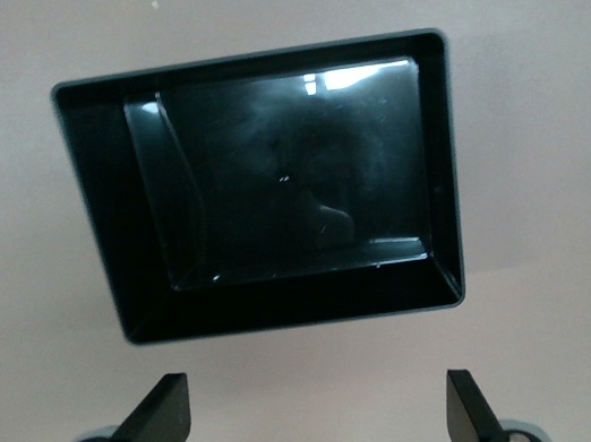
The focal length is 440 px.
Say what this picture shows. A glossy black rectangular tray sits on a plain light surface, with two dark gripper fingers at the bottom edge.
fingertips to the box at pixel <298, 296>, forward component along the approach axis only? 11.7 inches.
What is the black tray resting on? The black tray is resting on a plain, pale pinkish-beige surface.
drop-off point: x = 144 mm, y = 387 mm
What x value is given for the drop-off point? 144 mm
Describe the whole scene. A black rectangular tray with raised sides appears to be empty on a plain, pale surface. Bright reflections of light show on its shiny inside. Two dark gripper fingers reach in from the bottom edge of the photo.
